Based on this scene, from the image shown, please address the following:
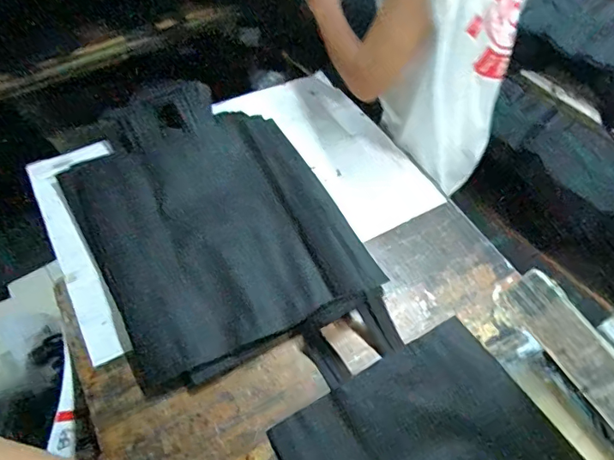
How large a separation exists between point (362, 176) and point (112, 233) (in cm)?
52.3

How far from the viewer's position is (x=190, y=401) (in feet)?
2.386

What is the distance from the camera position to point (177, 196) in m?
0.908

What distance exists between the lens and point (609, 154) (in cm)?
126.1

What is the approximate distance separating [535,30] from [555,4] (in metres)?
0.066

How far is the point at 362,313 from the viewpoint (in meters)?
0.812

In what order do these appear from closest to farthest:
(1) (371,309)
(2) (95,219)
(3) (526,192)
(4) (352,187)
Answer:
(1) (371,309)
(2) (95,219)
(4) (352,187)
(3) (526,192)

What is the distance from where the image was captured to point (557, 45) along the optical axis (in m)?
1.142

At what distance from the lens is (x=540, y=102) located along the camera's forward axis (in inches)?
49.43

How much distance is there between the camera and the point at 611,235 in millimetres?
1339

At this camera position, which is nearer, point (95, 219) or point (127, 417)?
point (127, 417)

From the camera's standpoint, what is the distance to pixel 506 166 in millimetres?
1396

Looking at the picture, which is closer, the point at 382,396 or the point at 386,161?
the point at 382,396

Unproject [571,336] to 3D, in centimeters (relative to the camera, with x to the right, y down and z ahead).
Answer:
(20.2, 8.1, 36.7)

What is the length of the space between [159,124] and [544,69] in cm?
94.1

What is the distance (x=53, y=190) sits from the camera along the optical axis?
931mm

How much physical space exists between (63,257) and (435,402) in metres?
0.682

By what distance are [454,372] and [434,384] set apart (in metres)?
0.042

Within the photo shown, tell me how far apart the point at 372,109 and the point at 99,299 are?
0.730 meters

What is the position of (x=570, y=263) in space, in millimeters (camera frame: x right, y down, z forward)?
(774, 97, 1410)

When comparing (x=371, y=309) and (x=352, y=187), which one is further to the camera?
(x=352, y=187)

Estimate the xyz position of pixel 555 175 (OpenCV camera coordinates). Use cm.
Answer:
(70.0, -15.4, 135.5)

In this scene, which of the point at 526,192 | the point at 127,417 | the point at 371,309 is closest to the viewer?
the point at 127,417
